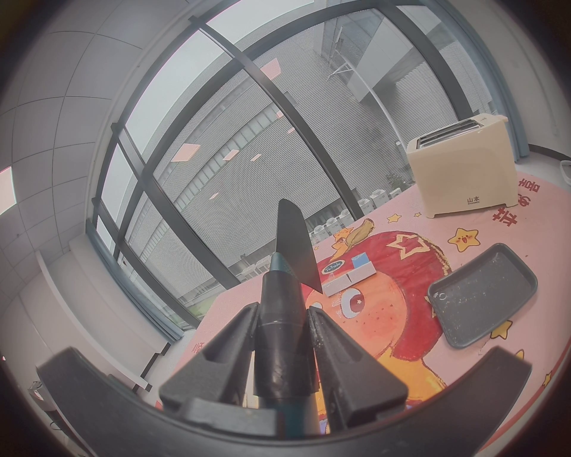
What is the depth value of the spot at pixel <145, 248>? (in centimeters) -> 173.0 cm
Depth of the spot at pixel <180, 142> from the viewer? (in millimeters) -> 1153 mm
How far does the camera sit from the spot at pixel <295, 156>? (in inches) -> 44.2 in
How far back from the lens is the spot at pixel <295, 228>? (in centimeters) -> 16.3 cm
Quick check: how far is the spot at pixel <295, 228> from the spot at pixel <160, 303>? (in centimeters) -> 344.1 cm
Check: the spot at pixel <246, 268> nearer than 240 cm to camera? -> yes
